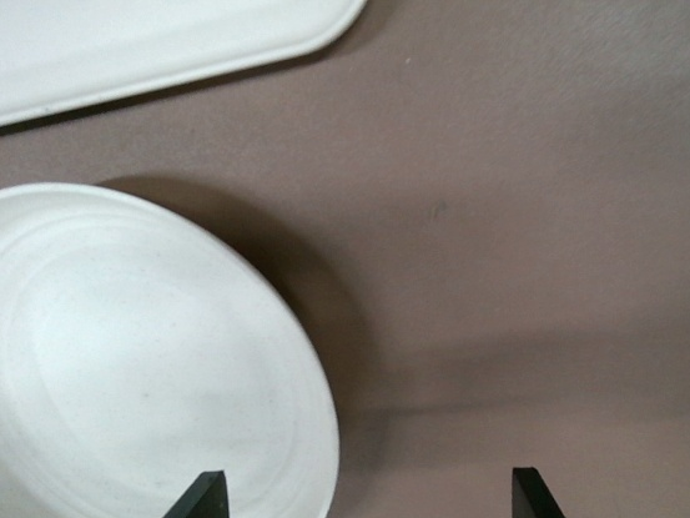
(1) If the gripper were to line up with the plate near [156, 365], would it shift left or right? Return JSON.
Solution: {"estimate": "left"}
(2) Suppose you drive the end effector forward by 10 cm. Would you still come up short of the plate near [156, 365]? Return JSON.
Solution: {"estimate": false}
